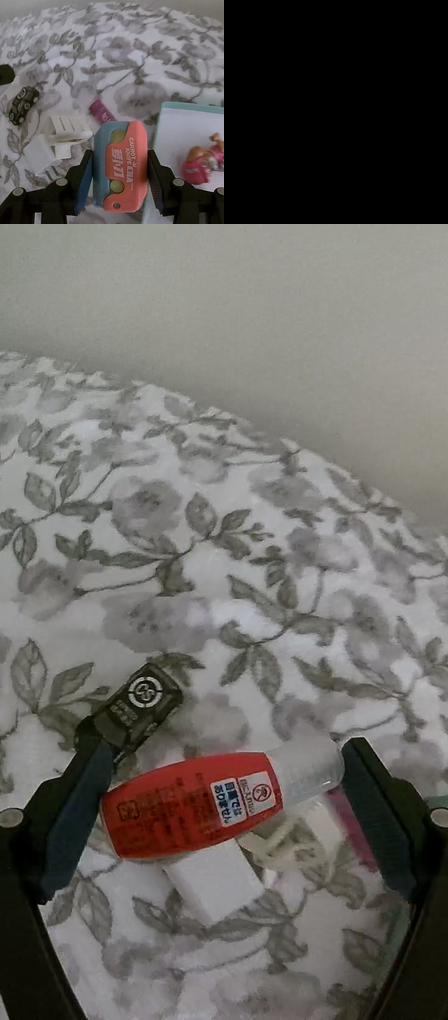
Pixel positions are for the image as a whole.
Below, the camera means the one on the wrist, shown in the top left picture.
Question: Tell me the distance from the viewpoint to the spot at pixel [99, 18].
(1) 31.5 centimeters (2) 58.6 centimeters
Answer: 1

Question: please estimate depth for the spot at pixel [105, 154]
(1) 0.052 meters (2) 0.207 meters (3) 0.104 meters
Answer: 3

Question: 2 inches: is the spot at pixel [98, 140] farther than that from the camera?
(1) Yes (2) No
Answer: 1

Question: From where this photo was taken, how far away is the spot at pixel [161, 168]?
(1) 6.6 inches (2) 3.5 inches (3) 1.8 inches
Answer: 2

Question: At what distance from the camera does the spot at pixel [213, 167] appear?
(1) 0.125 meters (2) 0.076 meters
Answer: 1

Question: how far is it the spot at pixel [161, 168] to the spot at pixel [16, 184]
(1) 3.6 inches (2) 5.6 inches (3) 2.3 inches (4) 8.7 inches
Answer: 4

